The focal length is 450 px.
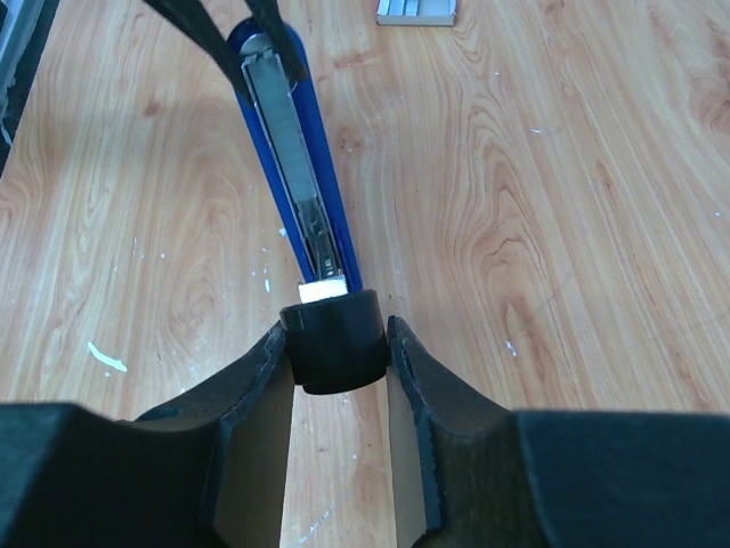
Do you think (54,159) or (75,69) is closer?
(54,159)

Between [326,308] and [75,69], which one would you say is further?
[75,69]

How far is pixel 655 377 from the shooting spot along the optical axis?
0.24 metres

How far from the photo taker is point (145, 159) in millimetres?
339

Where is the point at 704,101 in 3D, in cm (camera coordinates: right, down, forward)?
(25.0, -12.4, 32.0)

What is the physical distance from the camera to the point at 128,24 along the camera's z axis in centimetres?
41.7

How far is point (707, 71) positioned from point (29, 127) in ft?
1.77

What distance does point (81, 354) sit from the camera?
0.27m

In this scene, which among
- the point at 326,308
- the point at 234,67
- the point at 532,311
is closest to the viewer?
the point at 326,308

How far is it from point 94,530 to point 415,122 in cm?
32.9

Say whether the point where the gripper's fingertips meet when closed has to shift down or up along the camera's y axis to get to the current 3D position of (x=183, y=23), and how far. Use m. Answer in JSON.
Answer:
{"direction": "up", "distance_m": 0.111}

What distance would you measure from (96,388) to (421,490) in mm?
255

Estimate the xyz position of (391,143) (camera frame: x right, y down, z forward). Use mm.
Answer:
(22, -94, 327)

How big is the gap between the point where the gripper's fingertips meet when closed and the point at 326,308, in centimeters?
2.7

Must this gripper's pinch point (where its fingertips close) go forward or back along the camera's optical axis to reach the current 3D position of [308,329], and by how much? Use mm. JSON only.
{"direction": "back", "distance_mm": 24}

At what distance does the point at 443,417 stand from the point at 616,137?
31.7 cm

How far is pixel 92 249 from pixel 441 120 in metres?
0.27

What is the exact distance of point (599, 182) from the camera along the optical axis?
0.975 feet

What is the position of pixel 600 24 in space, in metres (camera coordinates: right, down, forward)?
(0.198, -0.205, 0.365)

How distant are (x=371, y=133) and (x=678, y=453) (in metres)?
0.32

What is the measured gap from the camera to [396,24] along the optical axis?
1.261ft

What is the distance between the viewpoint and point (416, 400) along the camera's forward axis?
3.25 inches

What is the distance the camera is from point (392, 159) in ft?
1.05

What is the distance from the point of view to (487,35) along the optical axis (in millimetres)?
370

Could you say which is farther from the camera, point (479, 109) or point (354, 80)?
point (354, 80)

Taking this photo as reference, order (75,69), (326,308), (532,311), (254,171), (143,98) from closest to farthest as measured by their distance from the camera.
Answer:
(326,308)
(532,311)
(254,171)
(143,98)
(75,69)

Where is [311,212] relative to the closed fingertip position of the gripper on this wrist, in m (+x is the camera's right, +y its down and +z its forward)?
(-0.016, -0.045, 0.048)
